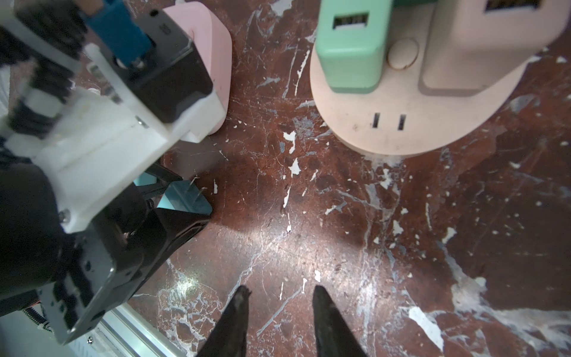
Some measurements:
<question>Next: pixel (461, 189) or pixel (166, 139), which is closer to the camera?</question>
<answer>Pixel (166, 139)</answer>
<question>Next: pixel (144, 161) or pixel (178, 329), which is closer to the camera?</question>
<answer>Pixel (144, 161)</answer>
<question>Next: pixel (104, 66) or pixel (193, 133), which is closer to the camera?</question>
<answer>Pixel (104, 66)</answer>
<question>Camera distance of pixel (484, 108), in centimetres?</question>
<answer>Approximately 9.6 cm</answer>
